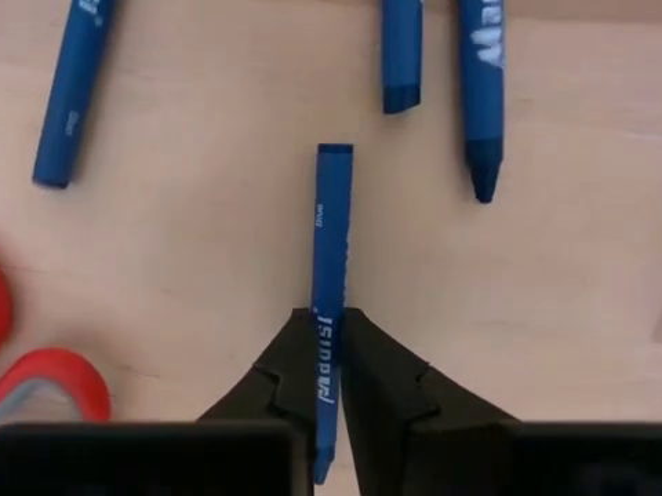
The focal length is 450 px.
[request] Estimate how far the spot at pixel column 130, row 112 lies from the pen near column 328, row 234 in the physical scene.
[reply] around 51 millimetres
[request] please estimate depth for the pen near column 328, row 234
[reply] around 96 millimetres
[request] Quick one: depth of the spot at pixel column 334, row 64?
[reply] around 92 millimetres
